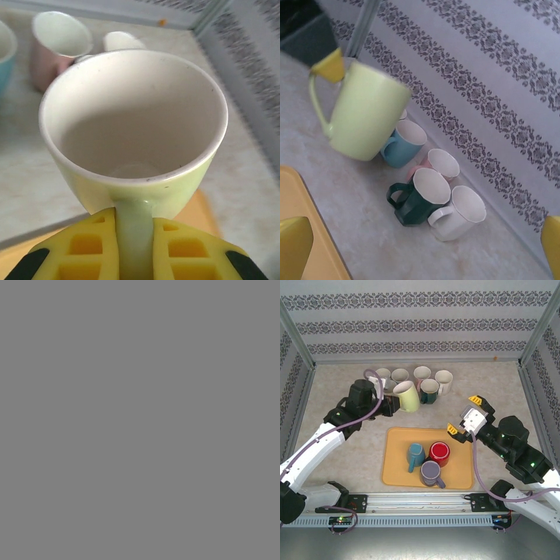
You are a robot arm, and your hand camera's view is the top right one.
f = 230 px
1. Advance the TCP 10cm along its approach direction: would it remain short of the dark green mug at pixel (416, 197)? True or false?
true
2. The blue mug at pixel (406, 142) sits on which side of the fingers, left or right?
left
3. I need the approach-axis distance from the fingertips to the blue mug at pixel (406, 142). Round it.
40cm
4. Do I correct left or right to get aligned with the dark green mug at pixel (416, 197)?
left
